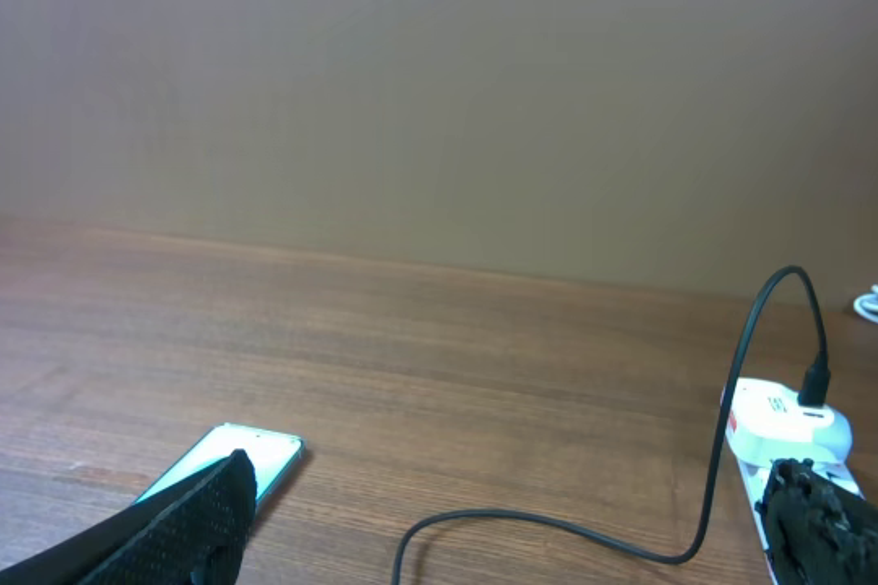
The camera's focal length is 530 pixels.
**Is the phone seen at (272, 447) further left than the gripper is?**
Yes

**Forward gap along the approach axis between gripper tips and the phone seen at (272, 447) in millimetres?**
199 millimetres

